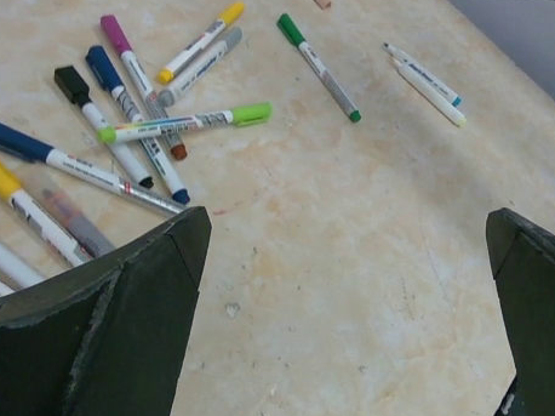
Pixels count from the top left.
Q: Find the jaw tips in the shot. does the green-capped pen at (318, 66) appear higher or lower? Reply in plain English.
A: In the shot, the green-capped pen at (318, 66) appears higher than the jaw tips.
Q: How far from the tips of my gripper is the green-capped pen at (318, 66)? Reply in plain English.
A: Straight-line range from the fingertips to the green-capped pen at (318, 66): 33 centimetres.
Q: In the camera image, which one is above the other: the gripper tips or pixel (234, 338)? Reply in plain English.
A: In the camera image, the gripper tips are above pixel (234, 338).
